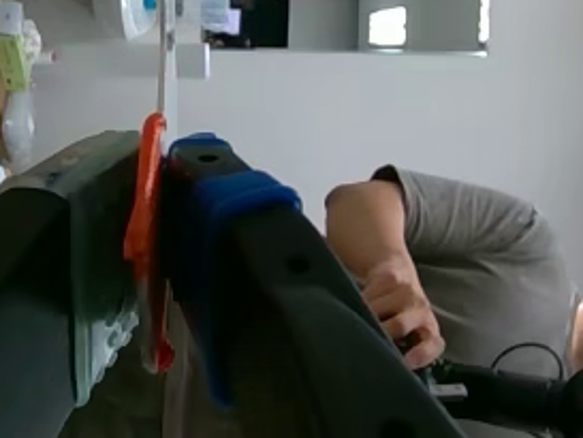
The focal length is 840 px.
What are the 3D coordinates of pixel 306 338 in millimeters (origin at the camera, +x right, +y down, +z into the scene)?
(1, 10, 76)

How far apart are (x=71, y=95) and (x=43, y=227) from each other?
2.294 m

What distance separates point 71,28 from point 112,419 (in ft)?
4.837

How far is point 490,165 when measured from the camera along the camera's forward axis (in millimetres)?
2572

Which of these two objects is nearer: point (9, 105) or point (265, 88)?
point (9, 105)

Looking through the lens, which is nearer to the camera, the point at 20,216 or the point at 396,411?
the point at 396,411

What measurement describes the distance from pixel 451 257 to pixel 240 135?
1.491m

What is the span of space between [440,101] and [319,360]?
8.261 ft

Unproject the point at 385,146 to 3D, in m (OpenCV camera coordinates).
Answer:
(0.281, -0.223, 2.540)

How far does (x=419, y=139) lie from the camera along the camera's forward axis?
2.542m

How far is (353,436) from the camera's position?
0.216 feet

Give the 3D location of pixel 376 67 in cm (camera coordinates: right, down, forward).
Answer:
(25.4, -45.6, 249.2)

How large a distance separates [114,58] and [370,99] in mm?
771

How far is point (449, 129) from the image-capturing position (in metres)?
2.542

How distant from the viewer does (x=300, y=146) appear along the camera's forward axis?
252.0 cm

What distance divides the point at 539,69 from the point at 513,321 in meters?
1.621

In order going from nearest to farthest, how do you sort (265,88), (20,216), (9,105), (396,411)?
(396,411)
(20,216)
(9,105)
(265,88)

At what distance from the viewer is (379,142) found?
2.536 metres

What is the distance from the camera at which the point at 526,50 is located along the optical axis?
98.68 inches

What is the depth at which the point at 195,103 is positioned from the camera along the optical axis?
246.0cm

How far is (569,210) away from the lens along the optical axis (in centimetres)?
261.6

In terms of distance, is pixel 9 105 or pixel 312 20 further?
pixel 312 20

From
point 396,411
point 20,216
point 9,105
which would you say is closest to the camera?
point 396,411
